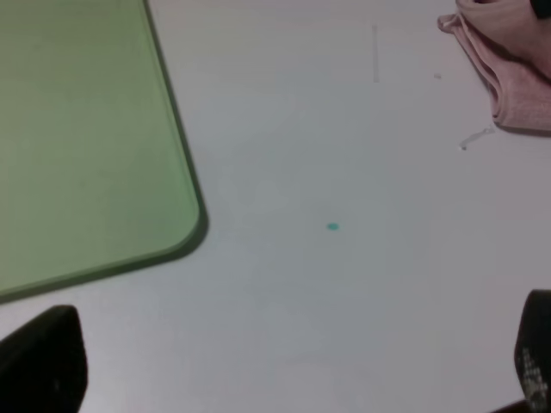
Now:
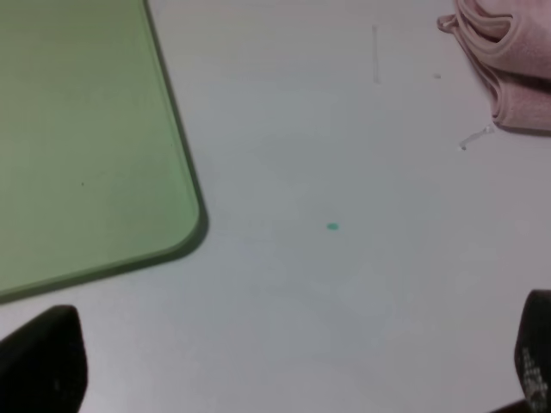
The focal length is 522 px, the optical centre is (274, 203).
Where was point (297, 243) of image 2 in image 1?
[297, 242]
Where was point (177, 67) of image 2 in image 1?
[178, 67]
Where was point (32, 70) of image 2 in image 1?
[32, 70]
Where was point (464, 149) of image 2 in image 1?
[464, 149]
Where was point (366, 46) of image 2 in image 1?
[366, 46]
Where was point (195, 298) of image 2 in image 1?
[195, 297]
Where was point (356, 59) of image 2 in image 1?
[357, 59]
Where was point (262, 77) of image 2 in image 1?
[262, 77]
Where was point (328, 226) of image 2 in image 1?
[328, 226]
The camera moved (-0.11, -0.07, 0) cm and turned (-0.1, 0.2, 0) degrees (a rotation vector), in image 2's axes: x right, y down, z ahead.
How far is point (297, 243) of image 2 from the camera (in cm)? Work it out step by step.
In image 1: (297, 242)
Lens distortion: small
Without the rotation = (297, 242) rotated by (0.1, -0.2, 0) degrees = (295, 241)
Parallax in x = 295 - 297 = -2 px, too small to triangulate
Depth: about 41.4 cm
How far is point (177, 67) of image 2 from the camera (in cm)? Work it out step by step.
In image 1: (178, 67)
Lens distortion: small
Without the rotation = (178, 67) rotated by (0.1, -0.2, 0) degrees = (176, 66)
Parallax in x = 176 - 177 = -1 px, too small to triangulate
Depth: about 52.0 cm
